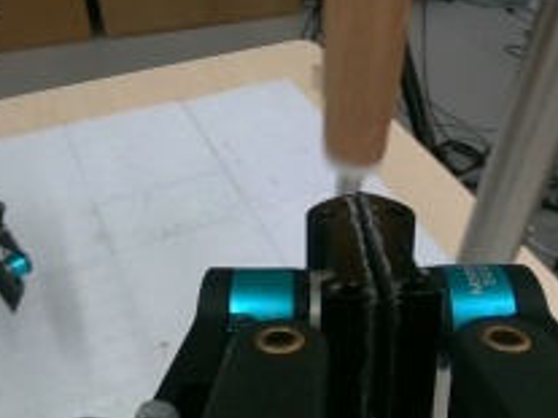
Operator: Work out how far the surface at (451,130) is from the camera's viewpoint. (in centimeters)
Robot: About 176.7 centimeters from the camera.
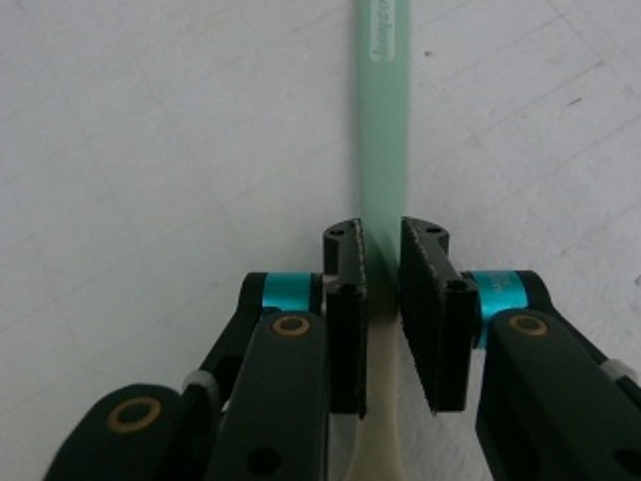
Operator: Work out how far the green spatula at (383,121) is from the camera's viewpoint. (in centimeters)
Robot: About 12.0 centimeters from the camera.
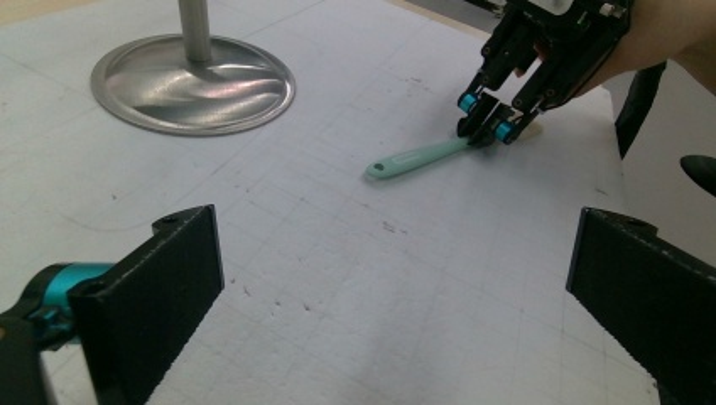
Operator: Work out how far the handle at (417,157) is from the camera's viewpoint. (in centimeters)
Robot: About 27.2 centimeters from the camera.
